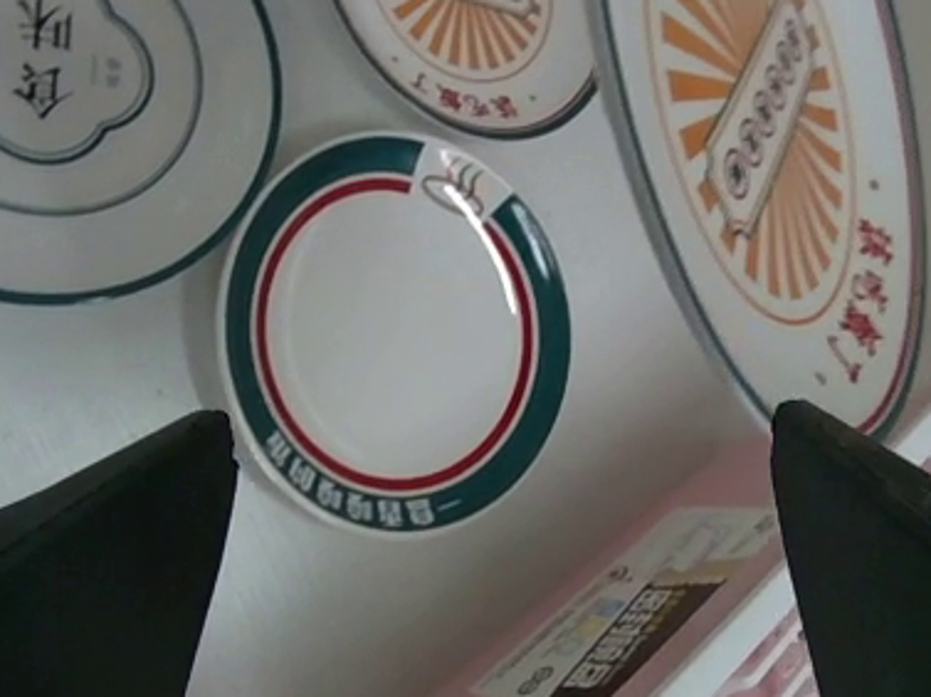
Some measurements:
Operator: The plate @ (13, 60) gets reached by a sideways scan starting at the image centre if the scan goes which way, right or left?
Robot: left
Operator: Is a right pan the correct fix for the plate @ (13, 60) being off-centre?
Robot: no
